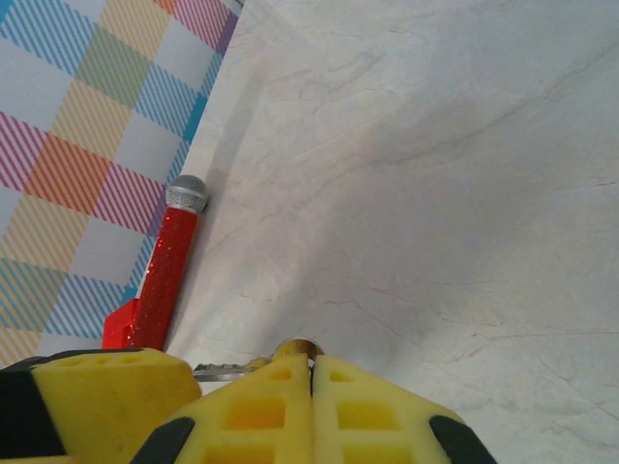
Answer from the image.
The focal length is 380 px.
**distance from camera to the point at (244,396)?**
71 millimeters or so.

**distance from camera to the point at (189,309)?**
436 millimeters or so.

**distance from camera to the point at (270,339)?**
336 millimeters or so.

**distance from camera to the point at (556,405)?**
190 millimeters or so.

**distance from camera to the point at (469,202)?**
256 millimeters or so.

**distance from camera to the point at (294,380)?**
77 millimeters or so.

